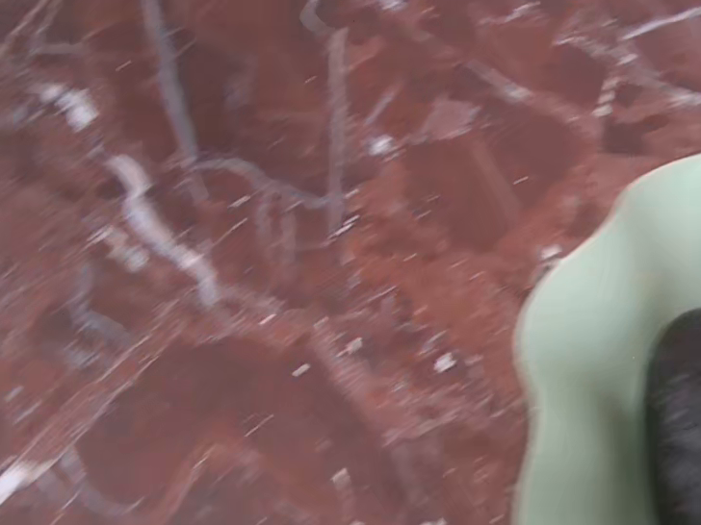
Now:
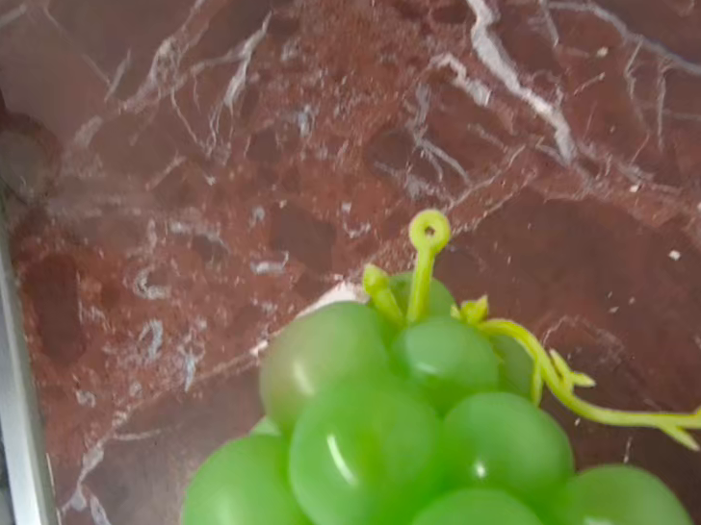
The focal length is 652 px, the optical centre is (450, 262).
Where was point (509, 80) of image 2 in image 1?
[162, 241]
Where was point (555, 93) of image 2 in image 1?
[203, 245]
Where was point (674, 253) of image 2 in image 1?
[301, 368]
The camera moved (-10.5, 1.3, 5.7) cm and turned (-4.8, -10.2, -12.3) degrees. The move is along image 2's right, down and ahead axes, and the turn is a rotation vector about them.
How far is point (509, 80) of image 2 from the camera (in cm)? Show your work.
In image 1: (162, 241)
Lens distortion: small, but non-square pixels can throw off triangulation
Estimated depth ≈ 29.1 cm
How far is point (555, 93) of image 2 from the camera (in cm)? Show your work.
In image 1: (203, 245)
Lens distortion: small, but non-square pixels can throw off triangulation
Estimated depth ≈ 28.5 cm
